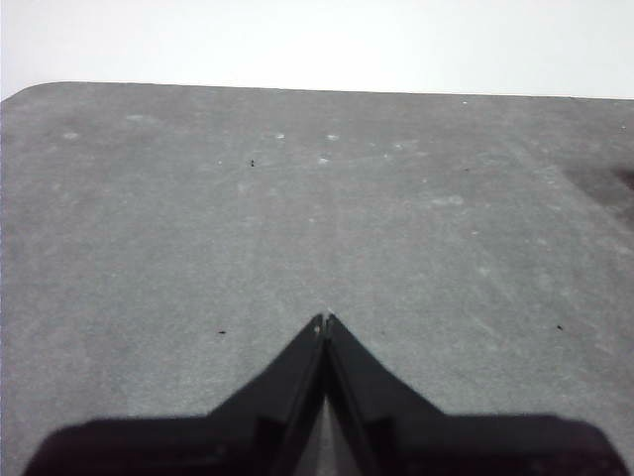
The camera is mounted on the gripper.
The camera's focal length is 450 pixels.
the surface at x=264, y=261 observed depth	340 millimetres
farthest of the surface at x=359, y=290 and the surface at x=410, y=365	the surface at x=359, y=290
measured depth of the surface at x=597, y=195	457 millimetres
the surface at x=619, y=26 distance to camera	680 millimetres
